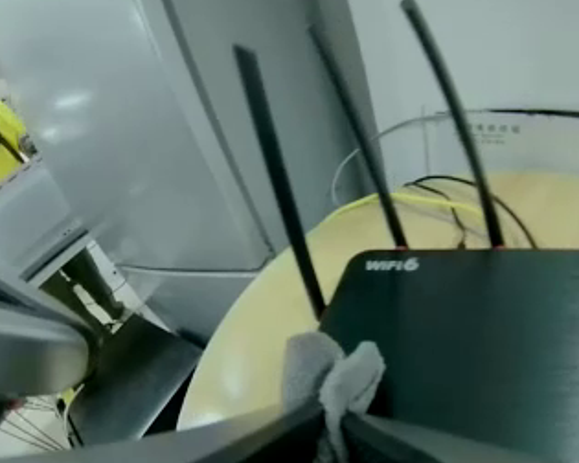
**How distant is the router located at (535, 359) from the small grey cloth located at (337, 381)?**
10.8 cm.

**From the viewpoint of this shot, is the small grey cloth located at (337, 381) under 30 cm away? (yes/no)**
Yes.

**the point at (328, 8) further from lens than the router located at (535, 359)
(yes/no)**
Yes.

